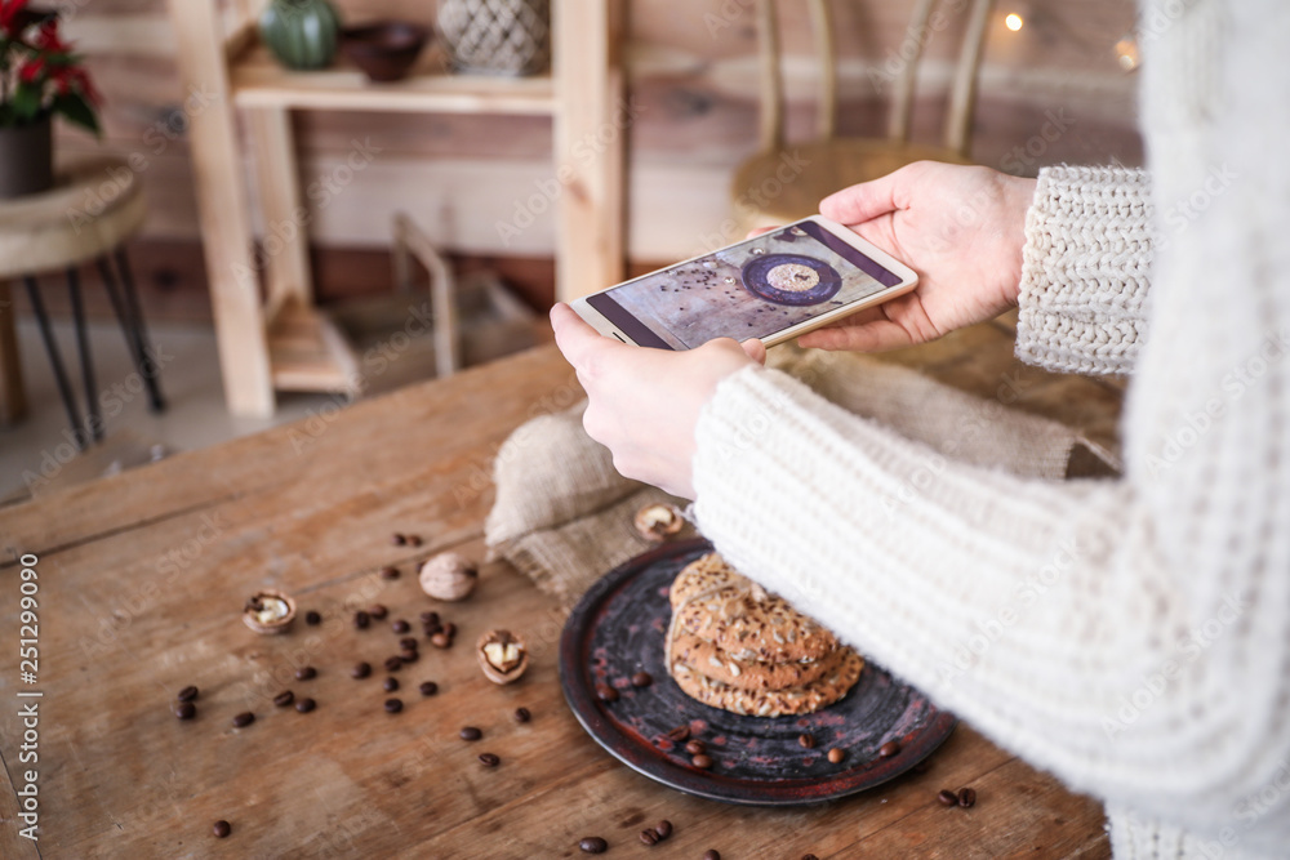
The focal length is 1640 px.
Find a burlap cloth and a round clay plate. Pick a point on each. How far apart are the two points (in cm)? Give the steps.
Burlap cloth: at (603, 507), depth ~ 96.6 cm
Round clay plate: at (730, 740), depth ~ 80.0 cm
Difference across the image ~ 12.5 cm
Depth difference = 96.6 - 80.0 = 16.6 cm
Distance = sqrt(difference across the image**2 + depth difference**2) = sqrt(12.5**2 + 16.6**2) = 20.8 cm
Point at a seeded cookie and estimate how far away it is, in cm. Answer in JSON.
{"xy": [770, 698], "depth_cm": 81.2}
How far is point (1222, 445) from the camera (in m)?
0.58
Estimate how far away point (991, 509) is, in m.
0.64
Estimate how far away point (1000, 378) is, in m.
1.10
